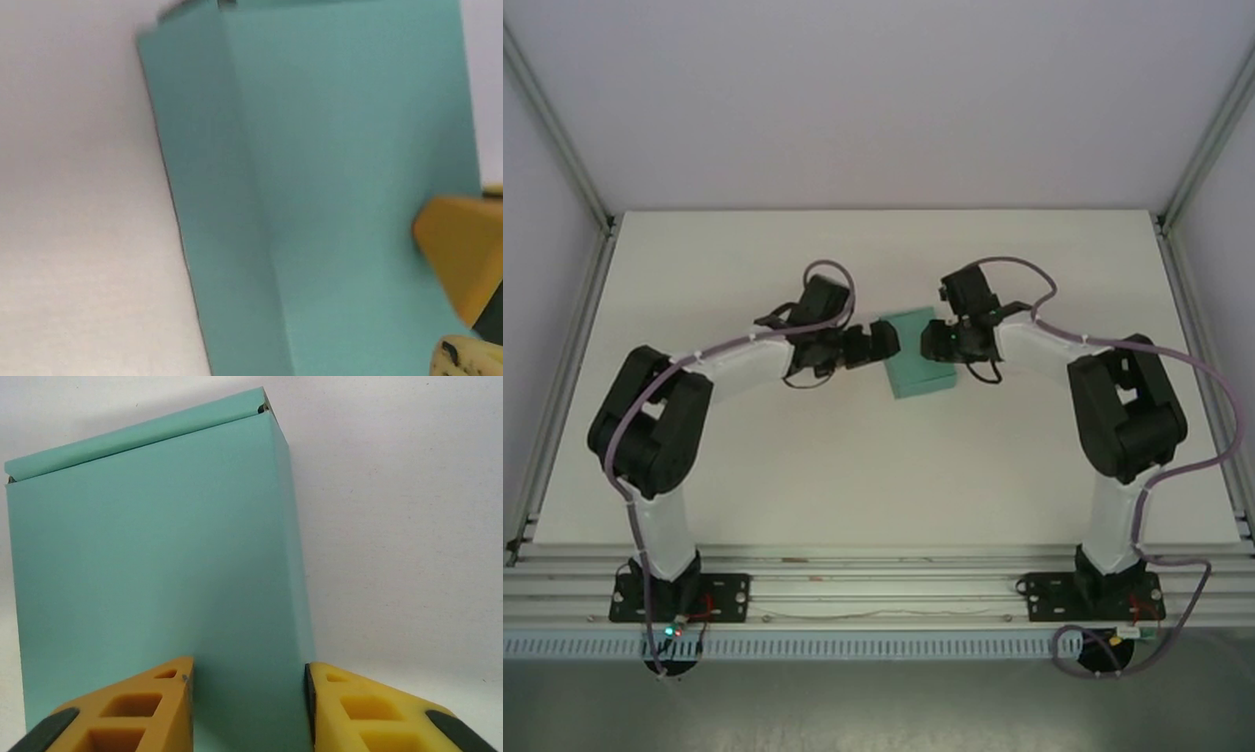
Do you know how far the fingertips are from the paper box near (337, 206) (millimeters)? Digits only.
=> 65
